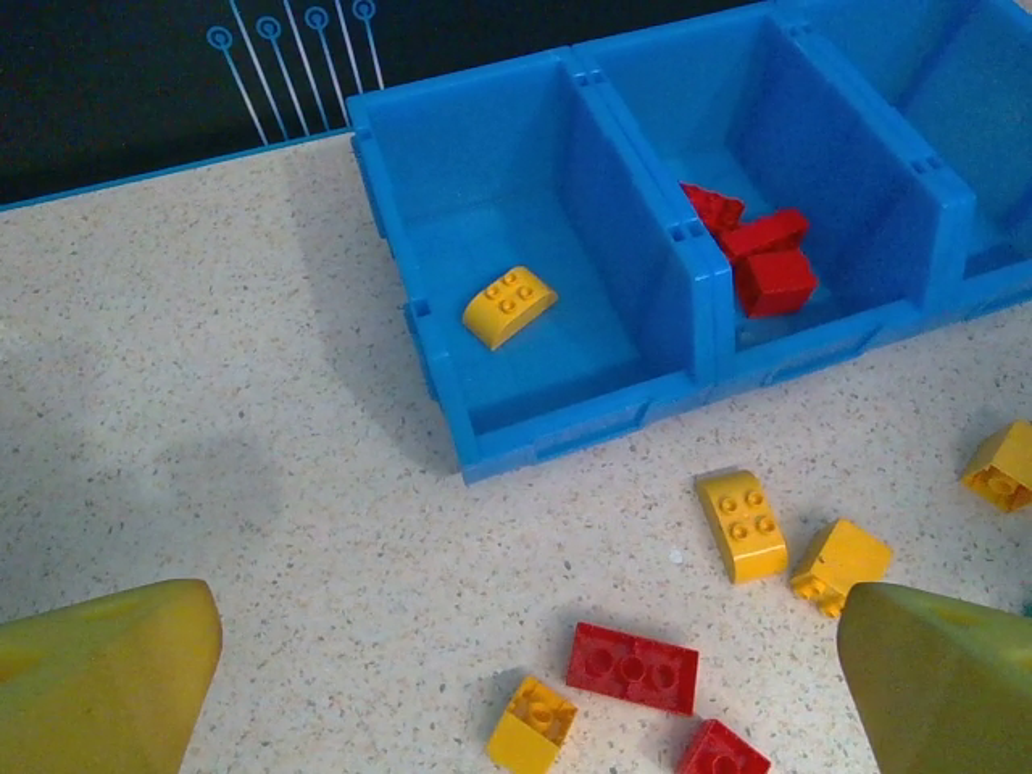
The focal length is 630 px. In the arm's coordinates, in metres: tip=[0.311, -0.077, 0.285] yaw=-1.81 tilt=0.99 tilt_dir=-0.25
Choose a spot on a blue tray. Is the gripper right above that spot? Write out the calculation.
Blue tray: pixel (550, 428)
Going straight down, the gripper lands at: (521, 707)
Offset right in the picture: about 0.015 m
Offset up in the picture: about 0.134 m
Picture right, in the arm's axes = (cos(yaw), sin(yaw)) = (cos(-1.81), sin(-1.81)) = (-0.237, -0.972)
Picture up, in the arm's axes = (-sin(yaw), cos(yaw)) = (0.972, -0.237)
Move = offset right * picture right + offset up * picture up = 0.015 * (-0.237, -0.972) + 0.134 * (0.972, -0.237) = (0.127, -0.046) m
Goal = tip + move = (0.311, -0.077) + (0.127, -0.046) = (0.438, -0.123) m
Length of the move = sqrt(0.127^2 + (-0.046)^2) = 0.135 m
Lined up (within 0.02 m)? 0.135 >= 0.02, so no
